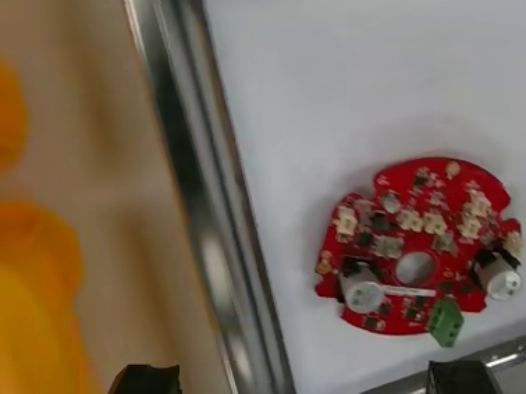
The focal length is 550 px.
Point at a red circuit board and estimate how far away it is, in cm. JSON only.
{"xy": [450, 213], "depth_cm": 23.3}
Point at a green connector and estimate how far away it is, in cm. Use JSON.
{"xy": [445, 322], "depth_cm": 24.5}
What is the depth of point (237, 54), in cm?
21.5
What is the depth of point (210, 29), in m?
0.21
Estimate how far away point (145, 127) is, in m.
0.22
